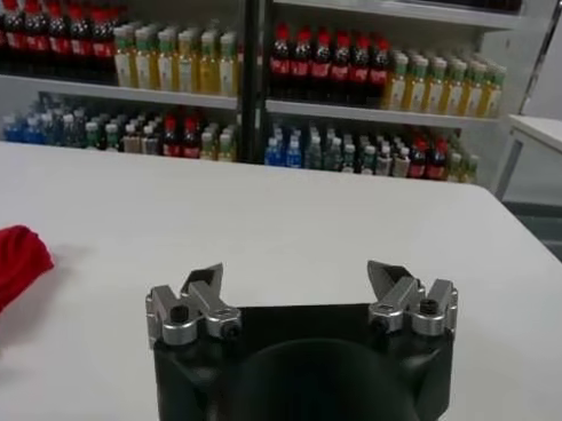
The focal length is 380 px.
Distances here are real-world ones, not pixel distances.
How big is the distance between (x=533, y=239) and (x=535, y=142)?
0.770 meters

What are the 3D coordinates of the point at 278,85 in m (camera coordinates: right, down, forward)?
(-0.006, -0.451, 1.374)

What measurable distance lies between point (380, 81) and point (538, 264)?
1.040m

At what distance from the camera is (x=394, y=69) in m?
1.337

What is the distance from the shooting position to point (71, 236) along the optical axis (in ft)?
1.495

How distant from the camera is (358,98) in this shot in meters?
1.392

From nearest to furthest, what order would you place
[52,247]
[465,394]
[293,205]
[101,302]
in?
[465,394], [101,302], [52,247], [293,205]

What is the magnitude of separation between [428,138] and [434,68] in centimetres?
30.3

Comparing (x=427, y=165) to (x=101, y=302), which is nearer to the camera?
(x=101, y=302)

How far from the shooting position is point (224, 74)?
4.443 feet

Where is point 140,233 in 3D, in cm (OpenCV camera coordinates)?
(-16.9, 2.8, 46.9)

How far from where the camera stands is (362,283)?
0.412 m

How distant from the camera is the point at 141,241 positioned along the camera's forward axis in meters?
0.455

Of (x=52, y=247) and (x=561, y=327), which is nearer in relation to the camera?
(x=561, y=327)

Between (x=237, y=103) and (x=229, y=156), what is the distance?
0.682ft

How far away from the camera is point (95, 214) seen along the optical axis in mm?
502

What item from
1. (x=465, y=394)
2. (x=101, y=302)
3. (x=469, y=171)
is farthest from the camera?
(x=469, y=171)

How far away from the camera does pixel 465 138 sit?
166.2 centimetres

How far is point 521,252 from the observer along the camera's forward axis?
0.484 metres

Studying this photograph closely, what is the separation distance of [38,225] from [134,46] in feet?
3.530

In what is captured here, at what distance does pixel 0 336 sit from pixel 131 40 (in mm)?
1253

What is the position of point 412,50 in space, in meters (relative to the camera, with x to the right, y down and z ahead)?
(0.527, -0.637, 1.485)

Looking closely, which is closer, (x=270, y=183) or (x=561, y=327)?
(x=561, y=327)
